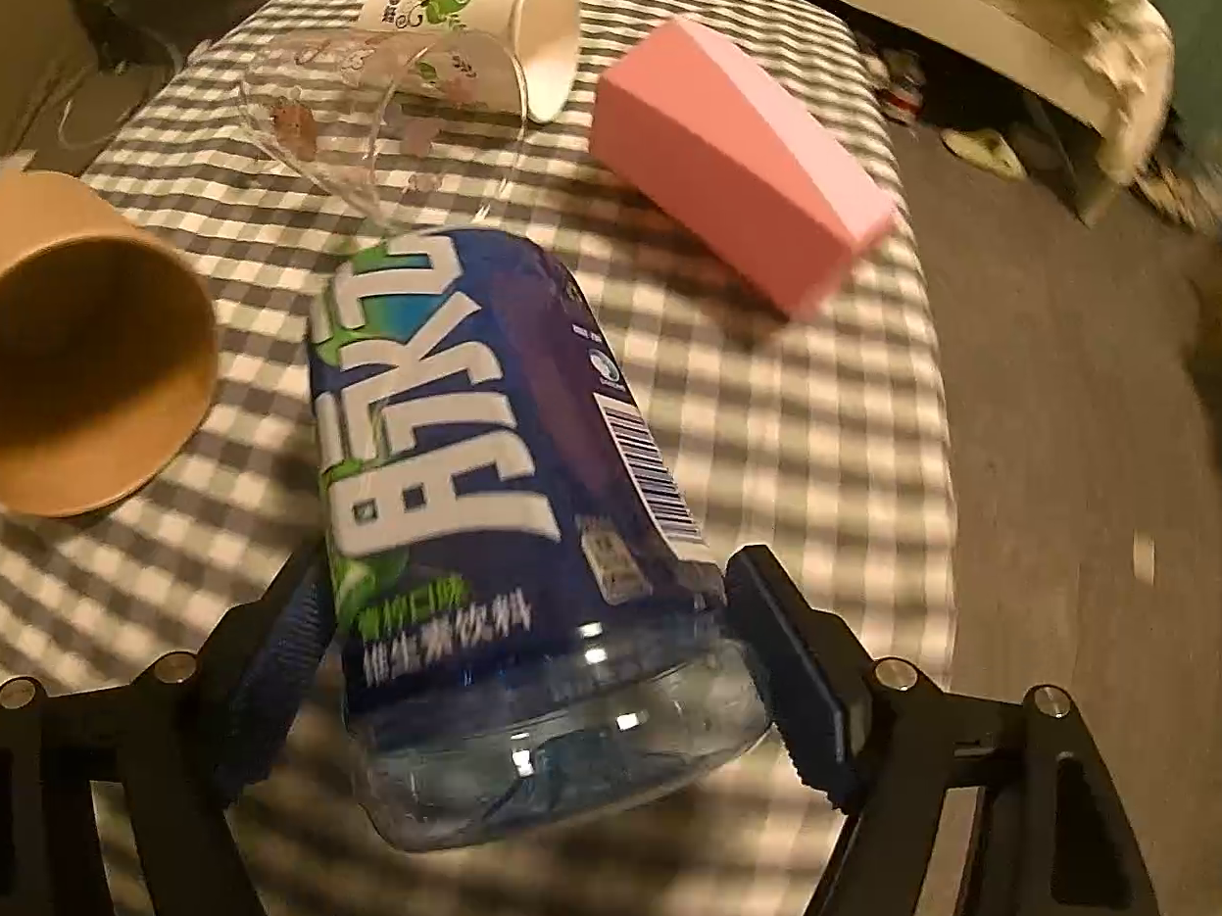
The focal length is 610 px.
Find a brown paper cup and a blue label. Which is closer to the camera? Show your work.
Brown paper cup: pixel (76, 351), depth ≈ 18.0 cm
Blue label: pixel (507, 514), depth ≈ 8.7 cm
Comparison: 8.7 < 18.0
Closer: blue label
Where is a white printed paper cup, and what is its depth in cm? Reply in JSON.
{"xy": [528, 6], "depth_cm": 19.6}
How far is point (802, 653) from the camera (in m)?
0.077
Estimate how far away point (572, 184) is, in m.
0.222
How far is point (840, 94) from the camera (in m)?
0.269
